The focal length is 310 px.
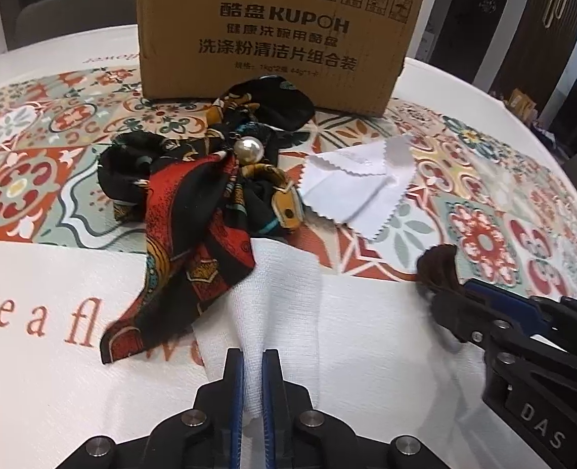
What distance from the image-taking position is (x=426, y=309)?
6.48 inches

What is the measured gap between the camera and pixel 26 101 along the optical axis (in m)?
0.250

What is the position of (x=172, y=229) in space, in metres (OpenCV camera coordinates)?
(-0.041, -0.002, 0.104)

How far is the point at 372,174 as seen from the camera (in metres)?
0.222

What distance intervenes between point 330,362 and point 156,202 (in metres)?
0.102

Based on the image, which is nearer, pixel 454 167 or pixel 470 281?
pixel 470 281

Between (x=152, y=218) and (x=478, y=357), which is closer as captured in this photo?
(x=152, y=218)

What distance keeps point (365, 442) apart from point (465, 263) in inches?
6.72

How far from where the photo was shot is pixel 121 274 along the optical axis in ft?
0.461

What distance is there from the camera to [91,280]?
135 millimetres

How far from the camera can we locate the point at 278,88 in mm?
189

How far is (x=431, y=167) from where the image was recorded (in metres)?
0.267

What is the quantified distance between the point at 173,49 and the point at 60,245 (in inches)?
7.06

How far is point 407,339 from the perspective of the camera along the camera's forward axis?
5.91 inches

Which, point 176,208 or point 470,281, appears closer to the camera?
point 176,208

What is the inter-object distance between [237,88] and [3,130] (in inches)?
10.52

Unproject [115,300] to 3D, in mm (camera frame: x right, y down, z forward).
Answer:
(-84, 30, 132)
